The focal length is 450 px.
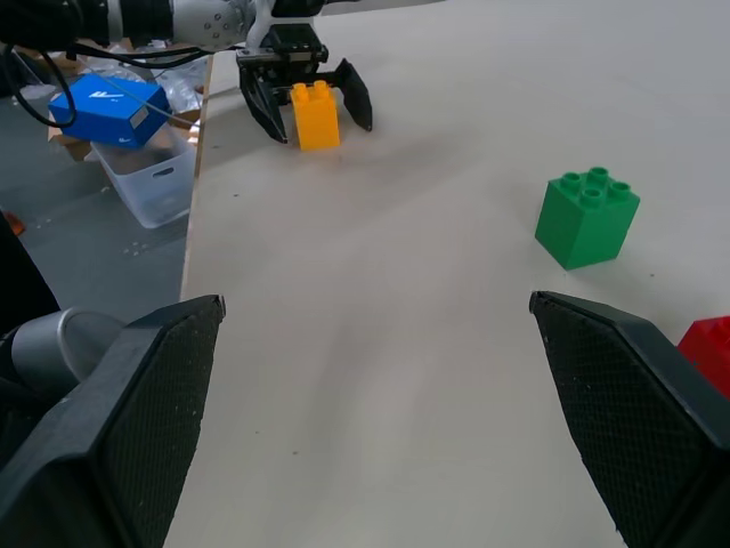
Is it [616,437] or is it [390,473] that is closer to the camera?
[616,437]

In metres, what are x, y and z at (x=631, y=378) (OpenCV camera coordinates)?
(0.042, 0.016, 0.068)

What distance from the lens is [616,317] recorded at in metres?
0.077

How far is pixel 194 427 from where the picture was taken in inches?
3.26

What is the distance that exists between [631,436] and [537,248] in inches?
7.77

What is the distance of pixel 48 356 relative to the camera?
355 mm

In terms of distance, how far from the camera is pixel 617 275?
0.759 feet

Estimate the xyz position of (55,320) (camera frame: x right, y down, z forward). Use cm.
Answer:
(-24.7, 4.0, 36.5)

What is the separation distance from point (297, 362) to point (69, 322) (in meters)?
0.270

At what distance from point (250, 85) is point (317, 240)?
0.565 ft

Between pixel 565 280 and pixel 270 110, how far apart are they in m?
0.249

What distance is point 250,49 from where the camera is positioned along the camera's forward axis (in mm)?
371

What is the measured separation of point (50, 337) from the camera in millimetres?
357

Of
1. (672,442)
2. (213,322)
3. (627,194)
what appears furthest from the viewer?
(627,194)

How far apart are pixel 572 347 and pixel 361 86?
0.338m

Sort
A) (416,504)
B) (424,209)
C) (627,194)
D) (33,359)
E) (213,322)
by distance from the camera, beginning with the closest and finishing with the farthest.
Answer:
1. (213,322)
2. (416,504)
3. (627,194)
4. (424,209)
5. (33,359)

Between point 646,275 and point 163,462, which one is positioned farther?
point 646,275

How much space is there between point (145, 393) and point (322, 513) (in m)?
0.115

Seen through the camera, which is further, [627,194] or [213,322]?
[627,194]

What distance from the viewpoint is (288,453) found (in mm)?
173

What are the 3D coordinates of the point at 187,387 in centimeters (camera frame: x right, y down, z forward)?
(-3.0, 2.1, 7.9)

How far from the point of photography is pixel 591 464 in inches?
3.07

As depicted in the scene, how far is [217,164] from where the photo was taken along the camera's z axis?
347mm
